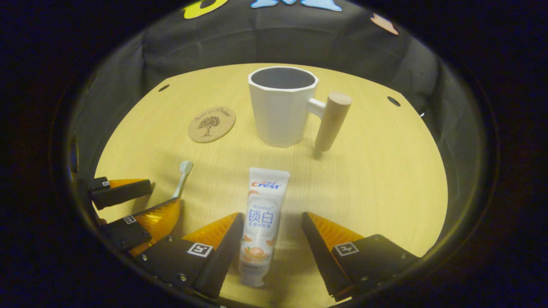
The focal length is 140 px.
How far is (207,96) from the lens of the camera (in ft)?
0.838

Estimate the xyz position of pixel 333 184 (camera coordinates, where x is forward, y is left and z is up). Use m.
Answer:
(0.161, -0.075, -0.039)

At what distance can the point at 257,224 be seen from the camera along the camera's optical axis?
0.121 m

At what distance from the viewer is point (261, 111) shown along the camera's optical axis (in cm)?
14.1

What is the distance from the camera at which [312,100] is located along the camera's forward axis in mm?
124

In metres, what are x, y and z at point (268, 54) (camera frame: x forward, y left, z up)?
(0.397, 0.024, 0.466)

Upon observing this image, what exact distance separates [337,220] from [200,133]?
0.244 metres

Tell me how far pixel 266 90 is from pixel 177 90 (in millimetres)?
385

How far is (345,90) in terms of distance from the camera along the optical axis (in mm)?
281

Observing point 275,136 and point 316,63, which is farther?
point 316,63

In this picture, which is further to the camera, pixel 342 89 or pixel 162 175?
pixel 342 89

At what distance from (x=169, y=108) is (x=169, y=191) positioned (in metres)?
0.246

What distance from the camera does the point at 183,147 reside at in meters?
0.185

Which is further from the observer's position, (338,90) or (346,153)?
(338,90)

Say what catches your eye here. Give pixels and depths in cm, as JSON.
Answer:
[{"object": "cup", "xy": [280, 109], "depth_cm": 12.8}, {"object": "toothpaste", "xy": [261, 218], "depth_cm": 12.5}]

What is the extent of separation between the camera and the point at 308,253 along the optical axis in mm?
117

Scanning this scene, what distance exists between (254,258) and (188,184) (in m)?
0.133

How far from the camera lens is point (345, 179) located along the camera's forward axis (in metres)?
0.163
